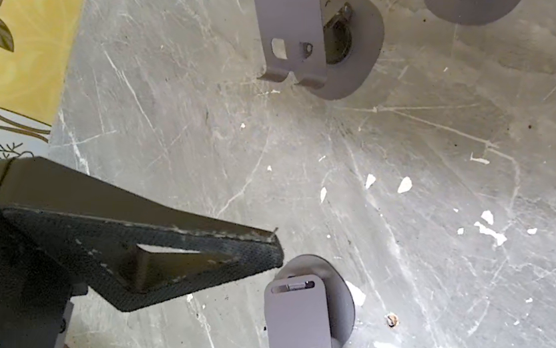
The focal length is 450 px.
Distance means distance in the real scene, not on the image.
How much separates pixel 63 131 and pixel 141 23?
160 millimetres

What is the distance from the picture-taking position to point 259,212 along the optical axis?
1.350 feet

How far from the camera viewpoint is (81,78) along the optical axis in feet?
1.912

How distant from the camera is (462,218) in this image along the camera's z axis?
1.021ft

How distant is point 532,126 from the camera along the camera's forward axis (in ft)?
0.971

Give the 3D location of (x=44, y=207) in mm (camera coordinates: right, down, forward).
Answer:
(-59, 9, 125)

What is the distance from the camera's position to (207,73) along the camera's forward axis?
47.2cm

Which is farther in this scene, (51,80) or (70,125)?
(51,80)

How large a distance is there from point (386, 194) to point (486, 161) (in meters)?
0.077

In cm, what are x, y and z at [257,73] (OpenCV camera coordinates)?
(-1.5, -8.3, 43.7)

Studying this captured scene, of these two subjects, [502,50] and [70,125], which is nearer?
[502,50]

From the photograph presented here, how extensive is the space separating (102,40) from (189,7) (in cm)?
13.2

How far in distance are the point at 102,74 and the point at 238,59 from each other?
19.4 cm

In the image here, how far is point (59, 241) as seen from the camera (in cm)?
13.5

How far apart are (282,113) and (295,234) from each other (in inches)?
3.98

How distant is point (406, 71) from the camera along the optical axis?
1.163 feet

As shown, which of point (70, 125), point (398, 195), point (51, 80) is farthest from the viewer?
point (51, 80)

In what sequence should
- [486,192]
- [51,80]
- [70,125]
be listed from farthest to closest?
[51,80] > [70,125] > [486,192]

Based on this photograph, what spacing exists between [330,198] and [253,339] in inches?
5.44

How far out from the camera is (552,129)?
0.946 ft

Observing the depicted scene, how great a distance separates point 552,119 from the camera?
28.9 cm

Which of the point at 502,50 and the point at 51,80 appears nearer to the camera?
the point at 502,50

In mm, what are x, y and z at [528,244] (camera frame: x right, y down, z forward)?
(171, 44, 284)
